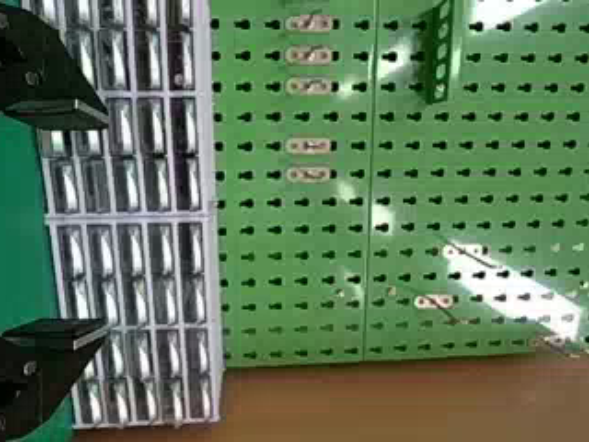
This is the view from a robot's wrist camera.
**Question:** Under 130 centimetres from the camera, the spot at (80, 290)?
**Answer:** Yes

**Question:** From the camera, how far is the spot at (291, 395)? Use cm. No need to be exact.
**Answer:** Around 81 centimetres.

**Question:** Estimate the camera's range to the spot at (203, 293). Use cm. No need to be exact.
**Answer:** Estimated at 64 centimetres.

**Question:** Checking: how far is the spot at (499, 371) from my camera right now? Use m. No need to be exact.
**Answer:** Estimated at 0.90 metres.

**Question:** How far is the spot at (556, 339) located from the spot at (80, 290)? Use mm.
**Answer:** Best guess: 1015 millimetres.

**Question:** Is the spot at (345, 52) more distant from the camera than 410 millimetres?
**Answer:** Yes

